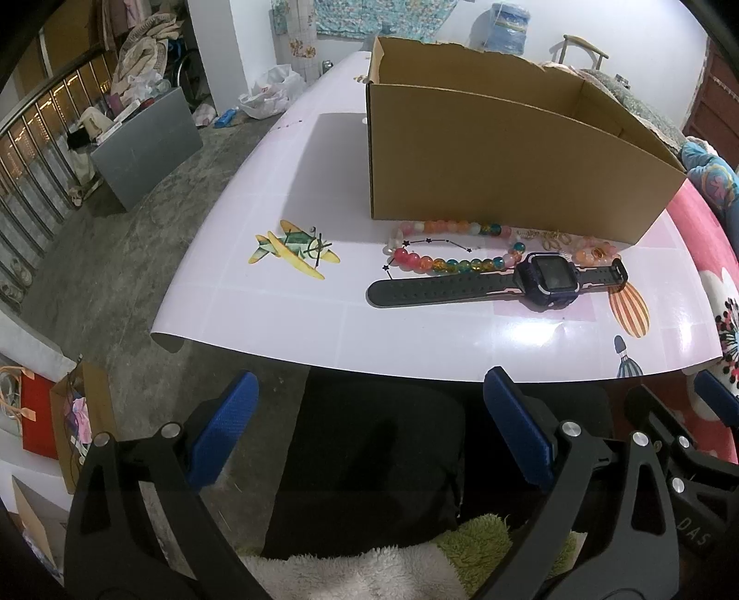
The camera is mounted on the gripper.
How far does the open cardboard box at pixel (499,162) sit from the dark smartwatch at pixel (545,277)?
0.086 m
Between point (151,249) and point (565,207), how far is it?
1.198 m
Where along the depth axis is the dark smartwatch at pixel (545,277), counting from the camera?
0.174 m
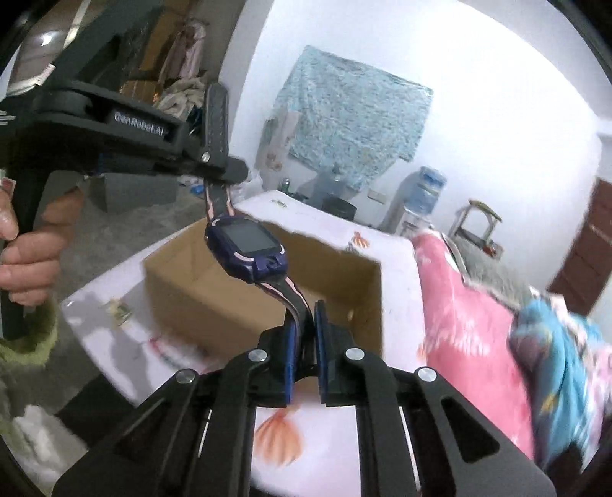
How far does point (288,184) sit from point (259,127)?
0.598 m
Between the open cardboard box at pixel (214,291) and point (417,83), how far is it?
2.138 m
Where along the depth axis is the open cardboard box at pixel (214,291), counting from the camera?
0.362 m
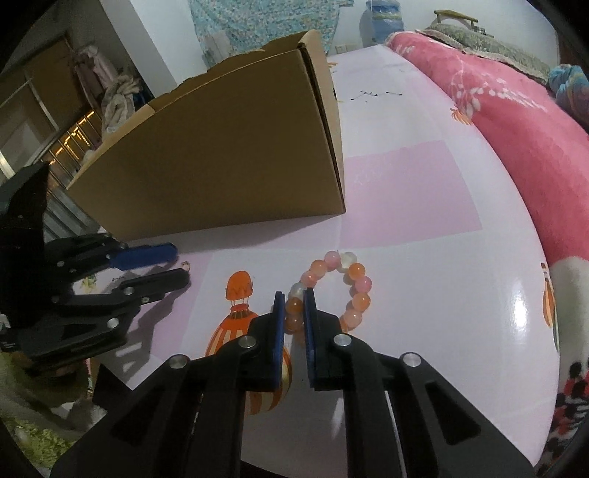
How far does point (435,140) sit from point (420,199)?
0.072 m
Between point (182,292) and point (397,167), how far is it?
0.193 m
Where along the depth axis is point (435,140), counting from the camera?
0.150 m
